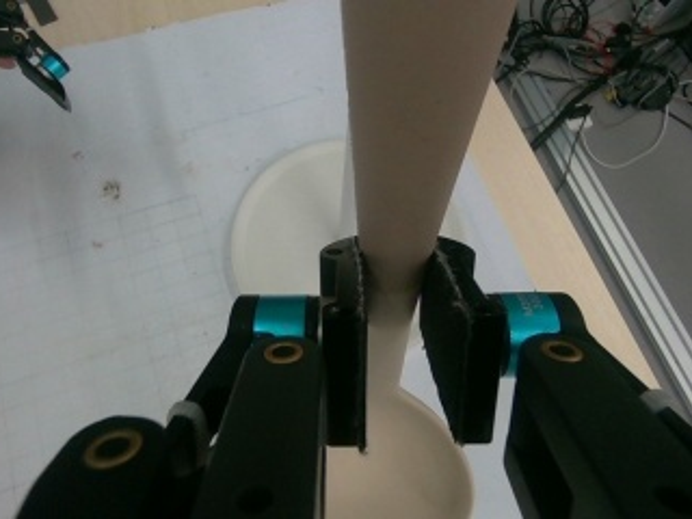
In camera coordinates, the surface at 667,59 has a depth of 132 centimetres.
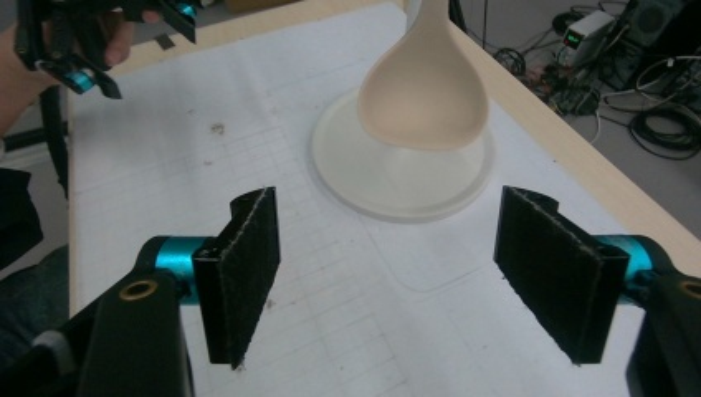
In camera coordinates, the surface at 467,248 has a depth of 34 centimetres.
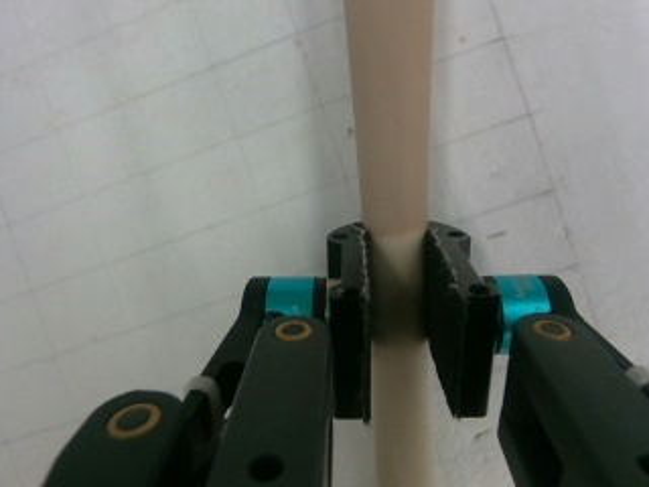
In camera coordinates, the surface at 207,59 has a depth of 12 centimetres.
